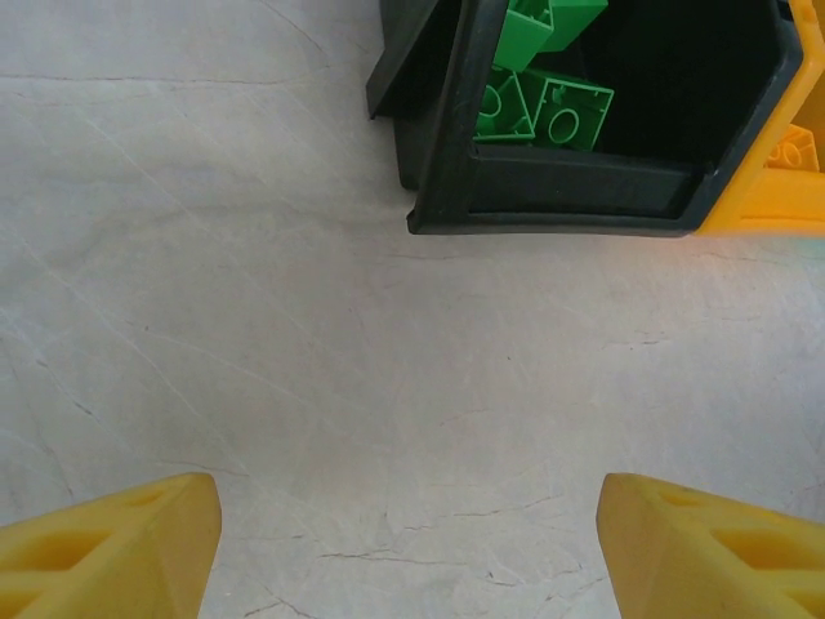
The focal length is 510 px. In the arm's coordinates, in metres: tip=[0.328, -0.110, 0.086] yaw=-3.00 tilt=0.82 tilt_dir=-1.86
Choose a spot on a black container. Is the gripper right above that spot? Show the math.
Black container: pixel (698, 70)
Spot straight below the gripper: (317, 483)
Offset right in the picture ≈ 0.120 m
Offset up in the picture ≈ 0.142 m
Picture right, in the arm's axes = (cos(yaw), sin(yaw)) = (cos(-3.00), sin(-3.00)) = (-0.990, -0.141)
Picture up, in the arm's axes = (-sin(yaw), cos(yaw)) = (0.141, -0.990)
Move = offset right × picture right + offset up × picture up = 0.120 × (-0.990, -0.141) + 0.142 × (0.141, -0.990) = (-0.099, -0.157) m
New position = tip + move = (0.328, -0.110) + (-0.099, -0.157) = (0.229, -0.267) m
Length of the move = √((-0.099)² + (-0.157)²) = 0.186 m
Lined up (within 0.02 m)? 0.186 ≥ 0.02, so no
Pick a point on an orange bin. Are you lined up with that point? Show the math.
Orange bin: pixel (768, 199)
Spot straight below the gripper: (317, 483)
Offset right in the picture ≈ 0.168 m
Offset up in the picture ≈ 0.105 m
Picture right, in the arm's axes = (cos(yaw), sin(yaw)) = (cos(-3.00), sin(-3.00)) = (-0.990, -0.141)
Picture up, in the arm's axes = (-sin(yaw), cos(yaw)) = (0.141, -0.990)
Move = offset right × picture right + offset up × picture up = 0.168 × (-0.990, -0.141) + 0.105 × (0.141, -0.990) = (-0.152, -0.128) m
New position = tip + move = (0.328, -0.110) + (-0.152, -0.128) = (0.176, -0.238) m
Length of the move = √((-0.152)² + (-0.128)²) = 0.199 m
Lined up (within 0.02 m)? 0.199 ≥ 0.02, so no
